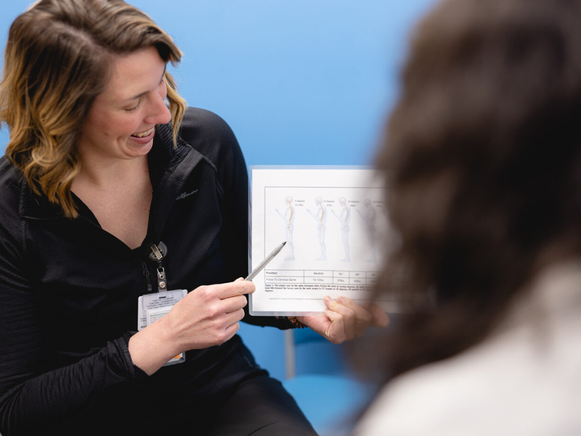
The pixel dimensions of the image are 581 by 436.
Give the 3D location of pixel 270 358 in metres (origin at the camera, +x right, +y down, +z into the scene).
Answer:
(-0.07, 0.49, 1.68)

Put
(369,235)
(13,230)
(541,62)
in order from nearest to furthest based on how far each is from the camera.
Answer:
(541,62) < (369,235) < (13,230)

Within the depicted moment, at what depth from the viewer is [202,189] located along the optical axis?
1005 millimetres

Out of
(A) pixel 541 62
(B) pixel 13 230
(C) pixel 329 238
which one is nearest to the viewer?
(A) pixel 541 62

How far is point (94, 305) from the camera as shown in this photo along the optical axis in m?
0.89

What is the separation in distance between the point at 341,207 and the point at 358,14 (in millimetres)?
722

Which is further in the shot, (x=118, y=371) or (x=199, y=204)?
(x=199, y=204)

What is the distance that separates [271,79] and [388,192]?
1107 millimetres

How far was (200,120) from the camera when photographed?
40.7 inches

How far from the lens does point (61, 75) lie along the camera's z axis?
2.53ft

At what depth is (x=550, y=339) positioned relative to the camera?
15.0 inches

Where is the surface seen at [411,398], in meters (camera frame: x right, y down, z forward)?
(0.10, 0.14, 0.39)

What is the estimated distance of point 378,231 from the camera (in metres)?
0.63

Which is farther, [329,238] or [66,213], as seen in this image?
[329,238]

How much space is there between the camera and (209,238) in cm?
101

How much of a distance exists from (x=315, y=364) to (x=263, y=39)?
107 centimetres

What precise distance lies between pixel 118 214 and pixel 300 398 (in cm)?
67

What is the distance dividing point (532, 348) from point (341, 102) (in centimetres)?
119

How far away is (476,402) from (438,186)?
0.17 m

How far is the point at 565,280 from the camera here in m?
0.39

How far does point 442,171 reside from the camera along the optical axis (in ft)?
1.33

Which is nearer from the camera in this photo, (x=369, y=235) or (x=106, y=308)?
(x=369, y=235)

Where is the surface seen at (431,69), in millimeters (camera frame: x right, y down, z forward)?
(115, -122, 404)
